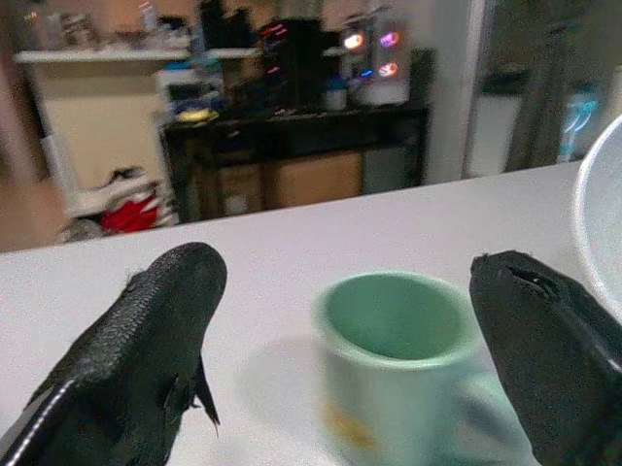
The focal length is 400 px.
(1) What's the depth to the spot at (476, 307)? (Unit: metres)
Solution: 0.097
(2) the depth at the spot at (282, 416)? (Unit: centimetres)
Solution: 23.9
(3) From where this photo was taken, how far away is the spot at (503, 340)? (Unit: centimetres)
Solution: 8.5
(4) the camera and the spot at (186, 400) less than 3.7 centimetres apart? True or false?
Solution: false
